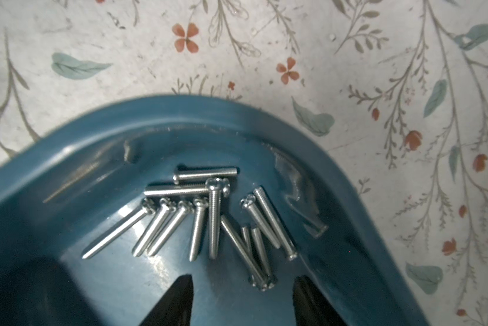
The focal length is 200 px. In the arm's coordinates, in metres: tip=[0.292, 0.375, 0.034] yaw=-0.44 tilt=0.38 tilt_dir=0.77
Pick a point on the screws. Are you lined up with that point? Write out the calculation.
Screws: pixel (212, 214)
Going straight down, the gripper lands at: (243, 264)
Gap right in the image ≈ -0.017 m
Gap up in the image ≈ 0.029 m
Image right, in the arm's axes = (cos(yaw), sin(yaw)) = (cos(-0.44), sin(-0.44)) = (0.905, -0.426)
Image up, in the arm's axes = (-sin(yaw), cos(yaw)) = (0.426, 0.905)
Move = gap right × image right + gap up × image up = -0.017 × (0.905, -0.426) + 0.029 × (0.426, 0.905) = (-0.003, 0.033) m
New position = tip + move = (0.292, 0.375) + (-0.003, 0.033) = (0.289, 0.408) m
Distance to move = √((-0.003)² + 0.033²) = 0.033 m
Lined up (within 0.02 m)? 0.033 ≥ 0.02, so no
